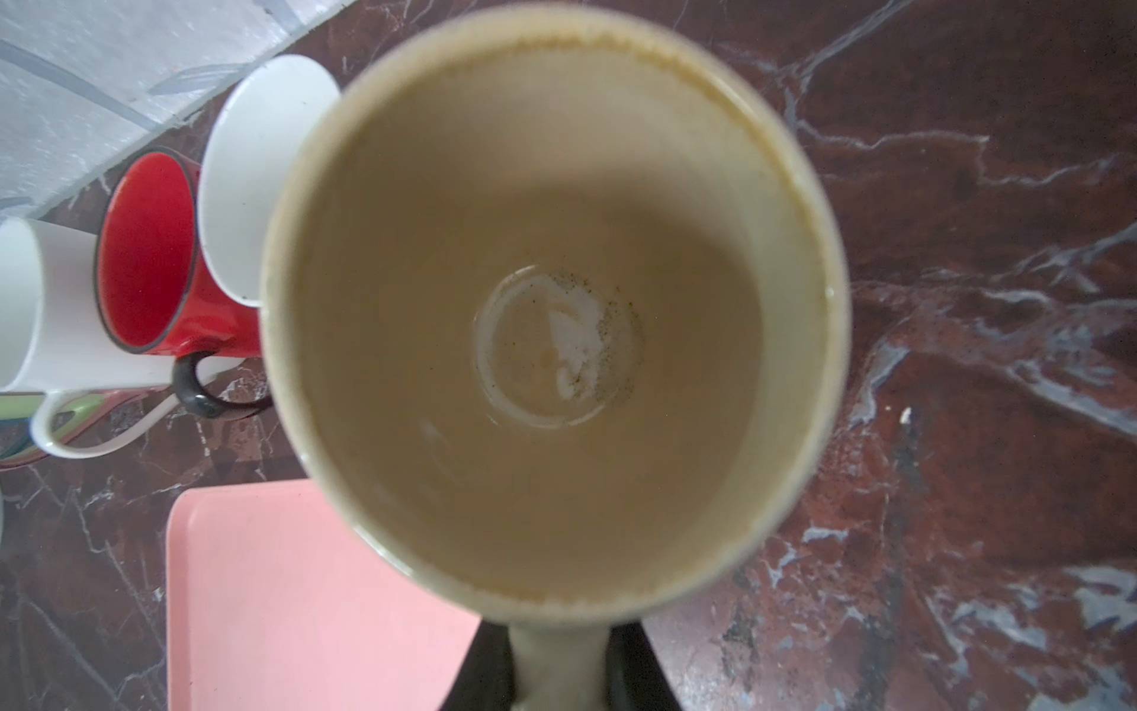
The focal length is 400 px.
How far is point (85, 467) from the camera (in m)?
0.37
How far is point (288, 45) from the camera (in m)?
0.29
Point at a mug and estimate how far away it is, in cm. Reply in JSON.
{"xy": [183, 300], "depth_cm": 16.8}
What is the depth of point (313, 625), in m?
0.24
